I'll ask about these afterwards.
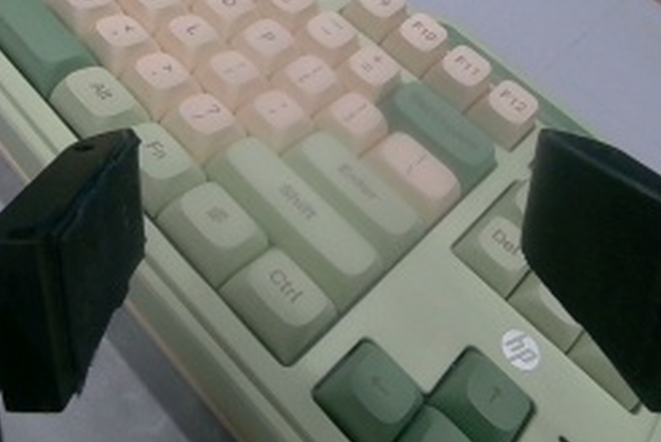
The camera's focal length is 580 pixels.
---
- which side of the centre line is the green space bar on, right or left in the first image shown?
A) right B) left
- B)
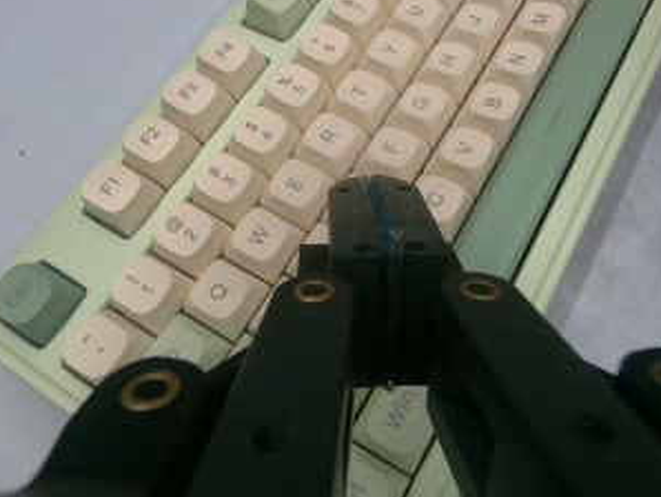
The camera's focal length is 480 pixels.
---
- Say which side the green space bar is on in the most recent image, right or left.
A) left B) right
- B)
